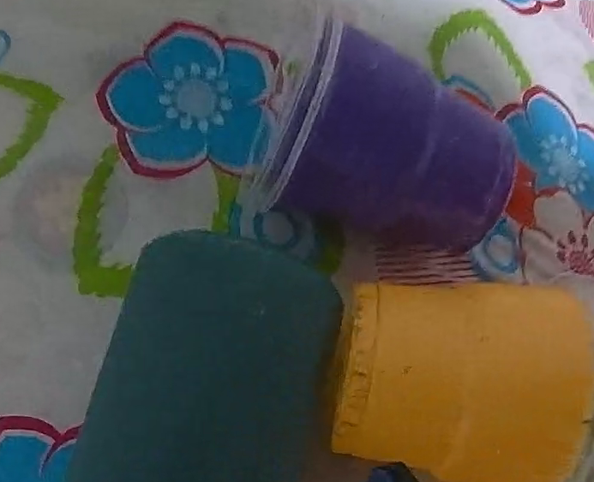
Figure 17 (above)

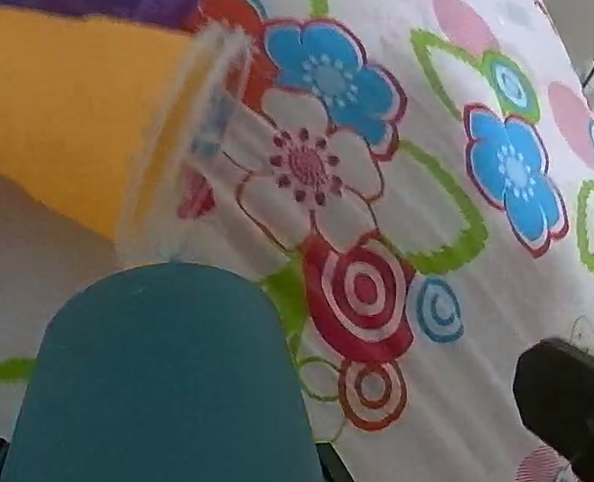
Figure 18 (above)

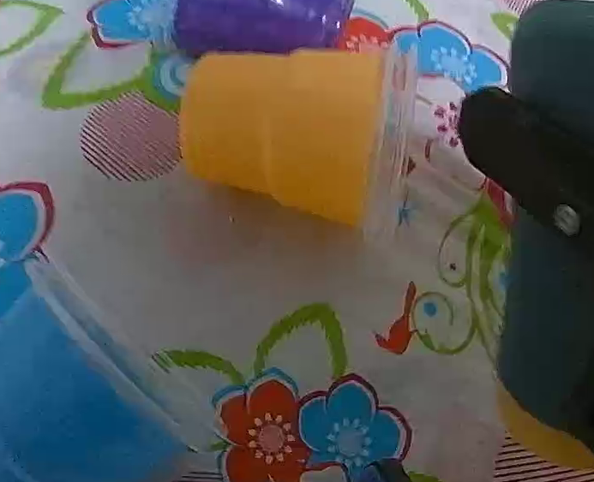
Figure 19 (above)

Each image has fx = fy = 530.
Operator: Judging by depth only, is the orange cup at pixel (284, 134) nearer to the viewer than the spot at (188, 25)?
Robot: yes
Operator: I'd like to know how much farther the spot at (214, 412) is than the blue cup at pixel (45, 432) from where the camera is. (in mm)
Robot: 67
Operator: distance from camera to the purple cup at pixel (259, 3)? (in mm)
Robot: 217
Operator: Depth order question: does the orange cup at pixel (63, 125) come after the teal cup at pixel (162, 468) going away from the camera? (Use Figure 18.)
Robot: yes
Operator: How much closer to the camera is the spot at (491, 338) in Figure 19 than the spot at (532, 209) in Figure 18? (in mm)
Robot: 63
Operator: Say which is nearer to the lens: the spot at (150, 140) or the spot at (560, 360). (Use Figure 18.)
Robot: spot at (560, 360)
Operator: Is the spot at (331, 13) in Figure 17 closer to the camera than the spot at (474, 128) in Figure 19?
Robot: no
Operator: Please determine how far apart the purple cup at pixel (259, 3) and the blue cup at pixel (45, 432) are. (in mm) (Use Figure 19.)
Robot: 192
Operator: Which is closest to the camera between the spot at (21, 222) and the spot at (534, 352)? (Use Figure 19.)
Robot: spot at (534, 352)
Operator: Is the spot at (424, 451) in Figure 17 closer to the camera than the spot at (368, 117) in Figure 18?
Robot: yes
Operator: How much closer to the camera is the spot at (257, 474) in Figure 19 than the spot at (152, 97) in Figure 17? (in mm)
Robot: 42
